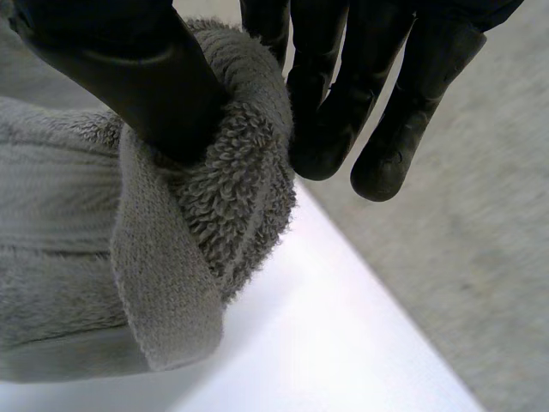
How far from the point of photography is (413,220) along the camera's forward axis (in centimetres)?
54.0

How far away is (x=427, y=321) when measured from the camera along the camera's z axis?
550mm

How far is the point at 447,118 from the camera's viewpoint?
0.494m

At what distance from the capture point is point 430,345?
0.549 m

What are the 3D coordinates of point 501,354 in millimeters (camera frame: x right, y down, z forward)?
(345, 226, 501)

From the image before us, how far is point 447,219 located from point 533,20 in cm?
28.0

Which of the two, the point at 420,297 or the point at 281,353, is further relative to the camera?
the point at 420,297

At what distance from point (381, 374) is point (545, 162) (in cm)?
35.0

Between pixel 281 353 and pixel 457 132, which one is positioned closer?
pixel 281 353

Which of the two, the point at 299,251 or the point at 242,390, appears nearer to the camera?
the point at 242,390

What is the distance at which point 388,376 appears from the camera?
16.36 inches

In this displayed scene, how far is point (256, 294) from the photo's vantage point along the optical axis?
36.1 centimetres

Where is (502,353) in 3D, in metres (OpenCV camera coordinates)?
(0.345, 0.224, 0.501)

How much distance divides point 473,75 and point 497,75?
0.030 meters

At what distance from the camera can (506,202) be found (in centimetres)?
47.1

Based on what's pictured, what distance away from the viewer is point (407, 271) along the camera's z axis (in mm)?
556

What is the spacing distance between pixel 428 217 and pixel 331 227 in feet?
0.513

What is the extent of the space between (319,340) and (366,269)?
233 mm

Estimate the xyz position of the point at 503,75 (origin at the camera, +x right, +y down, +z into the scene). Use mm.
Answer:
(313, -172, 453)

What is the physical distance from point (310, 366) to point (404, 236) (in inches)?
11.68

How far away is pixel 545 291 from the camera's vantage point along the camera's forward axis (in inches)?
18.21
